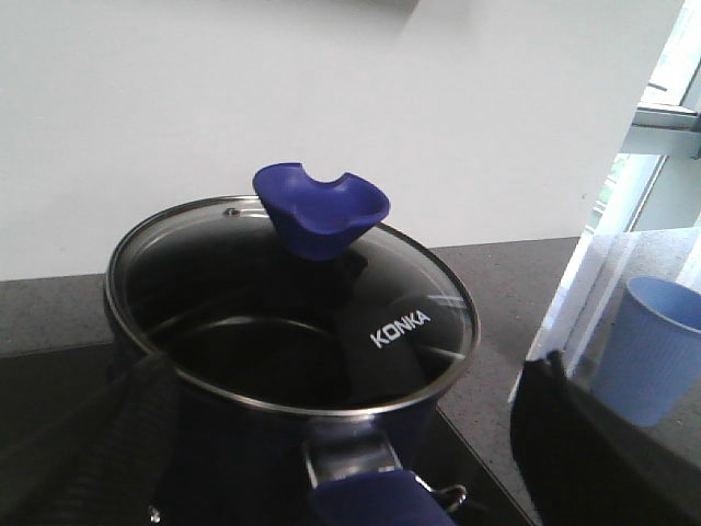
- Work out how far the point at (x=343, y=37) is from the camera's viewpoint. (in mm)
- 482mm
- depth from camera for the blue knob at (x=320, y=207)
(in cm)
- 23.9cm
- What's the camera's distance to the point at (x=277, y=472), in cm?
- 20.1cm
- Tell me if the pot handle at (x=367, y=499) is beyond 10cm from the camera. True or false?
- true
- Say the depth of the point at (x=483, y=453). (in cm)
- 39.2cm
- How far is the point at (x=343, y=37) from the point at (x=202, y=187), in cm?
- 18.4cm
